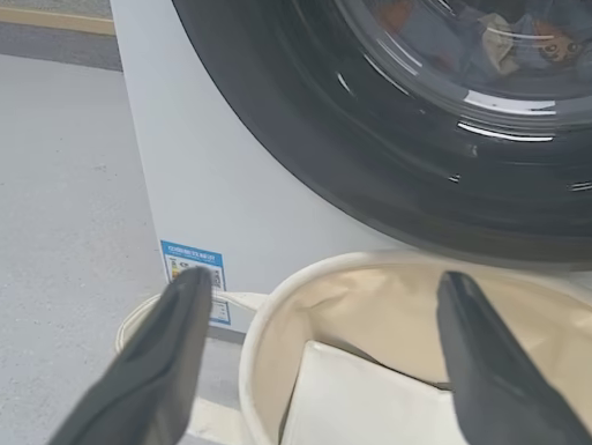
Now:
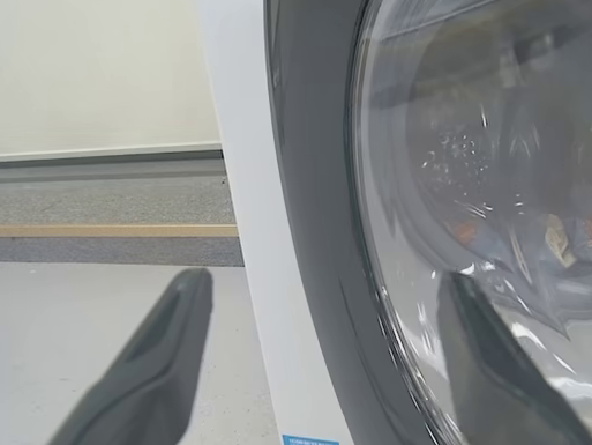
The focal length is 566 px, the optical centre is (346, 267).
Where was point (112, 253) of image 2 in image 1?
[19, 45]
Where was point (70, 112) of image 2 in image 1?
out of view
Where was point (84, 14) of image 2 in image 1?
out of view
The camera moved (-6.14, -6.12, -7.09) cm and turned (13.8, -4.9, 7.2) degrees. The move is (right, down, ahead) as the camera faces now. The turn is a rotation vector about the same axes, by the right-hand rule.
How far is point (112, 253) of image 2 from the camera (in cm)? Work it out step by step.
Same point in image 1: (19, 45)
Lens distortion: too large to triangulate
Estimated depth ≈ 147.9 cm
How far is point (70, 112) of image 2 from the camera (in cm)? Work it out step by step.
Same point in image 1: out of view, so can't triangulate
Estimated depth ≈ 175.1 cm
